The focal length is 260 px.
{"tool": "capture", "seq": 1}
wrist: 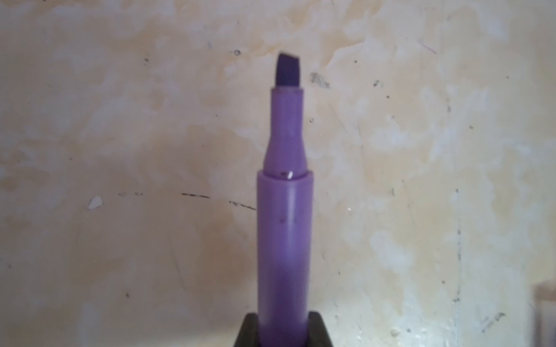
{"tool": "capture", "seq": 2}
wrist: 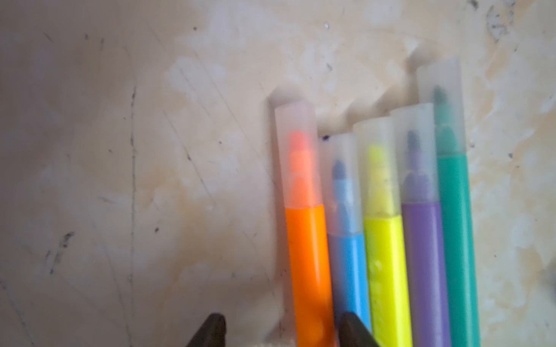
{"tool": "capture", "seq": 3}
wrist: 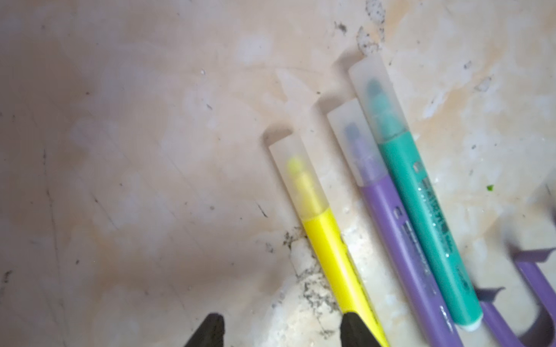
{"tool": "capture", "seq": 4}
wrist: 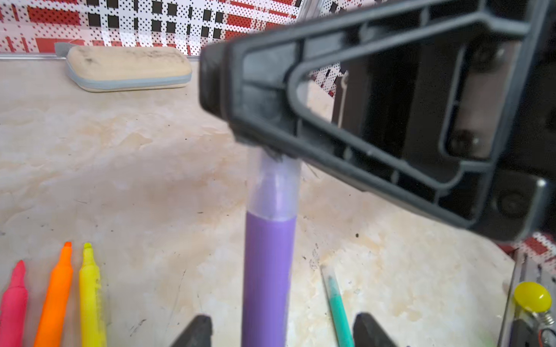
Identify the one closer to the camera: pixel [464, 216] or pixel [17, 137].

pixel [464, 216]

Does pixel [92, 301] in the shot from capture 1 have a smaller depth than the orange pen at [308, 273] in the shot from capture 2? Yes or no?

no

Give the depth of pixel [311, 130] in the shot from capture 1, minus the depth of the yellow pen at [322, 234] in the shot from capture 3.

2.1 cm

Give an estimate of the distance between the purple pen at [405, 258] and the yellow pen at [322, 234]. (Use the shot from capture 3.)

approx. 4.2 cm

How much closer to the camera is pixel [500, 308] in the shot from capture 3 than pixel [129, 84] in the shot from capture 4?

27.4 cm

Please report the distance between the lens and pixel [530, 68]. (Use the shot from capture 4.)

approx. 6.8 cm

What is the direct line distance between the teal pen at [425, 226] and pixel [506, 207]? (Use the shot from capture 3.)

approx. 5.6 cm

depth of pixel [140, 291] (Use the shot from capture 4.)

approx. 24.0 cm

